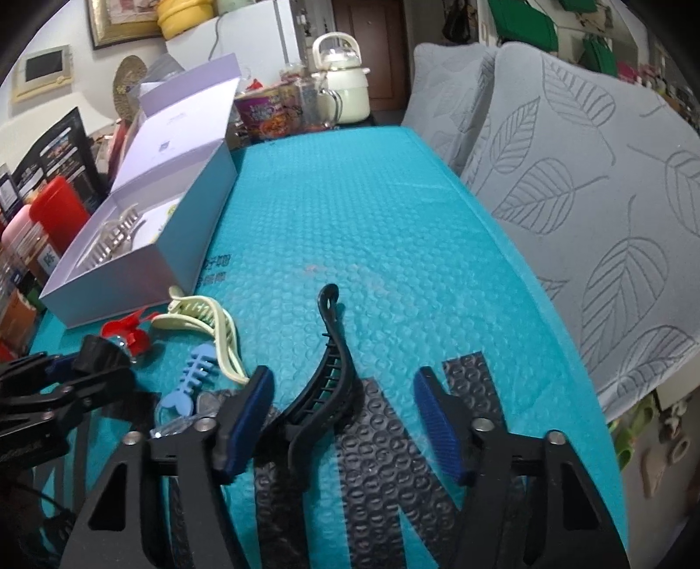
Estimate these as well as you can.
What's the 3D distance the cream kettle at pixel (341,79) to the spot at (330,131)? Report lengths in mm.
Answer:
~120 millimetres
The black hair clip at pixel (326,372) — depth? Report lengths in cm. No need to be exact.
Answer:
~13 centimetres
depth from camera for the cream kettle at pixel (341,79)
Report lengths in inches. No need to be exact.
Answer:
~14 inches
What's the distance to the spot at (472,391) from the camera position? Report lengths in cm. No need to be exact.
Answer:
~12 centimetres
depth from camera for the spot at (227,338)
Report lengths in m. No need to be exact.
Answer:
~0.15 metres
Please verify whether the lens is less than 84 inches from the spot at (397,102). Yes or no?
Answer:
no
